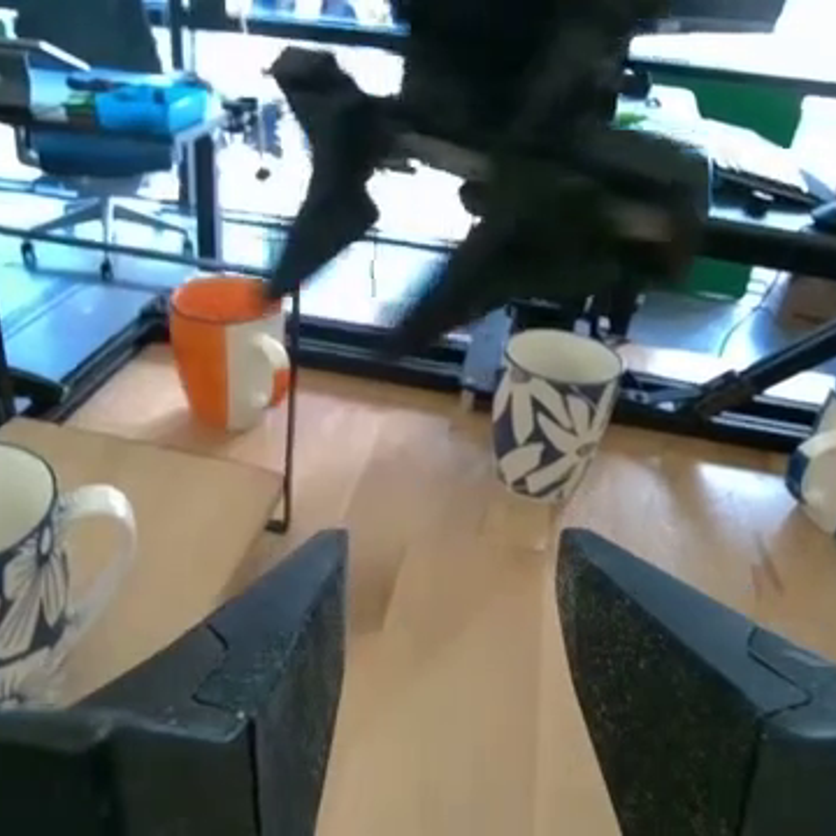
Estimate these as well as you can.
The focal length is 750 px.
Query: How wide does the hand have to open to take the cream mug @ (553, 416)? Answer in cm.
Result: 8.0
Query: What is the depth value of the cream mug @ (553, 416)? Answer in cm.
Result: 51.2
Query: check: width of the orange-red mug @ (221, 349) < 10 centimeters?
Result: yes
Query: Give me the longest visible dimension of the orange-red mug @ (221, 349). Answer in cm.
Result: 11.9
